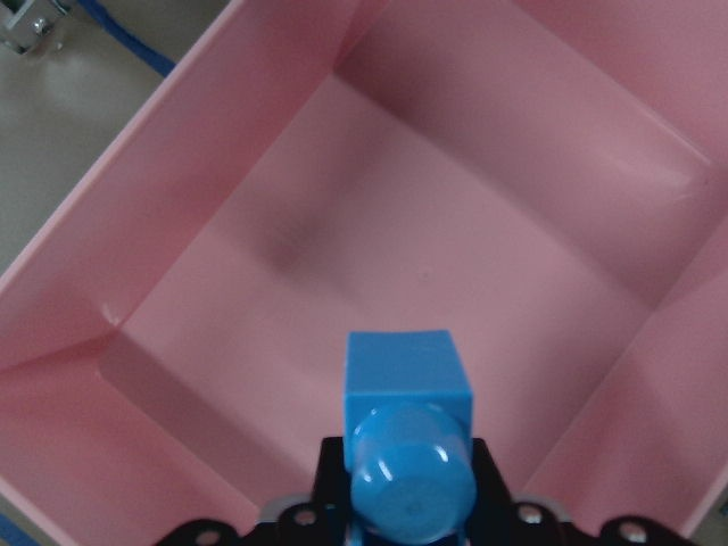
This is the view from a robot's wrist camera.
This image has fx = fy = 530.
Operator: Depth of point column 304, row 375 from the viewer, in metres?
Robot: About 0.30 metres.
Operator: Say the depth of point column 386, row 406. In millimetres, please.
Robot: About 127 millimetres.
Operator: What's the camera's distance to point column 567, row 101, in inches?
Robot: About 12 inches.
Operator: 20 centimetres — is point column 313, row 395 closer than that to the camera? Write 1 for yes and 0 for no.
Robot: 0
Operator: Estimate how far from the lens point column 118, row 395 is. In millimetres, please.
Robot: About 295 millimetres.
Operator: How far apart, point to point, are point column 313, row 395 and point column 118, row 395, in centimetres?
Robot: About 11 centimetres.
